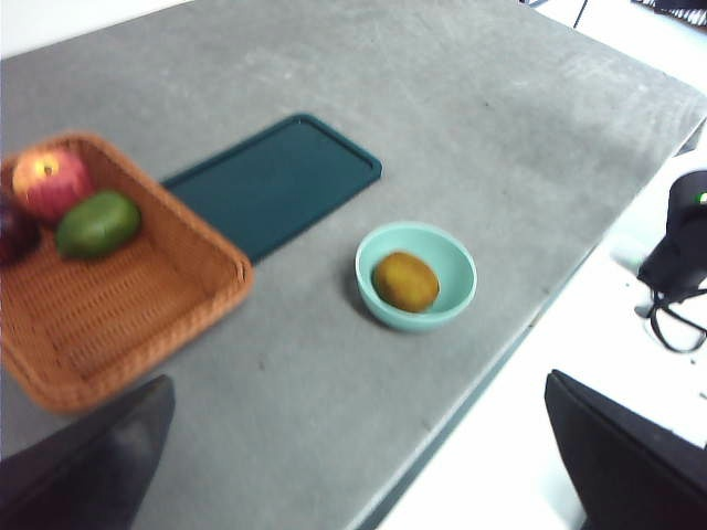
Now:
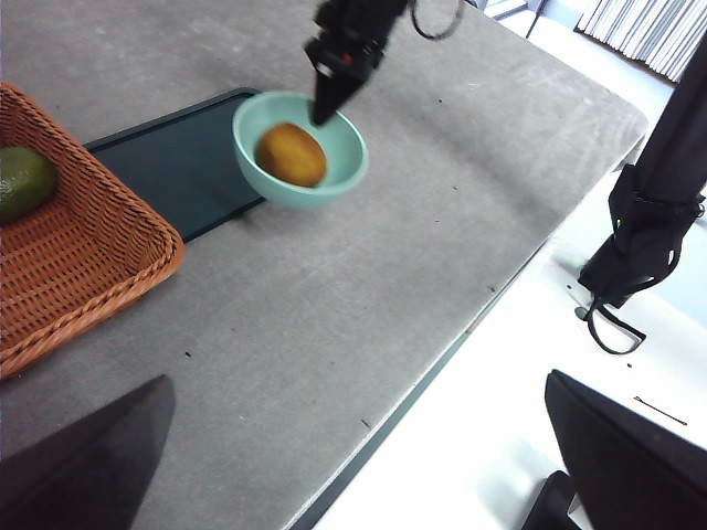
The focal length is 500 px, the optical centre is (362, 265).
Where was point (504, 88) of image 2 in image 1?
[552, 84]
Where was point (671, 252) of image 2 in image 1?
out of view
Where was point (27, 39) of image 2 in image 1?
[103, 87]
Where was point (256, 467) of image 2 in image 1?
[328, 468]
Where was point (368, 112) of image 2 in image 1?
[415, 123]
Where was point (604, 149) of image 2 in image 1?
[662, 137]
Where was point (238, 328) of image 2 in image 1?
[304, 341]
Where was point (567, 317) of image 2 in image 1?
[627, 317]
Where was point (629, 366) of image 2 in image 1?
[692, 363]
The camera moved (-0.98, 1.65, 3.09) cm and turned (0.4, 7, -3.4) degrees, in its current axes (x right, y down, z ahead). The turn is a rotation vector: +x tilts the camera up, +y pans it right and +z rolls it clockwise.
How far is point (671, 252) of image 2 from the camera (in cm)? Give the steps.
In image 1: out of view, so can't triangulate
Depth by eye ≈ 48.5 cm
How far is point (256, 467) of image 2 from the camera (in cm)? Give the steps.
In image 1: (328, 468)
Lens distortion: small
Without the rotation = (328, 468) rotated by (-0.4, -7, 3.4) degrees = (253, 471)
Disparity in y = 471 - 467 = 4 px, too small to triangulate
Depth by eye ≈ 37.3 cm
